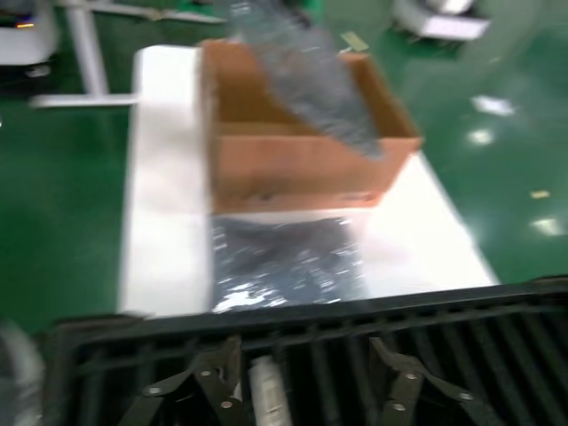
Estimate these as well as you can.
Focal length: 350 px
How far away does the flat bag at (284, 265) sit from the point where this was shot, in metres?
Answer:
0.51 meters
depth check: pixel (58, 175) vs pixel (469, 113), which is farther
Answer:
pixel (469, 113)
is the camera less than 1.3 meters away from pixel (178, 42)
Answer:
nope
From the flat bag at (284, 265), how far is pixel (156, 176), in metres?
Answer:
0.27 meters
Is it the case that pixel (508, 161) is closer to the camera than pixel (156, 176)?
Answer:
nope
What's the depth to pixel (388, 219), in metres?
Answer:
0.64 meters
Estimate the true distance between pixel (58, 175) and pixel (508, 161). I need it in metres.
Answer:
2.44 meters
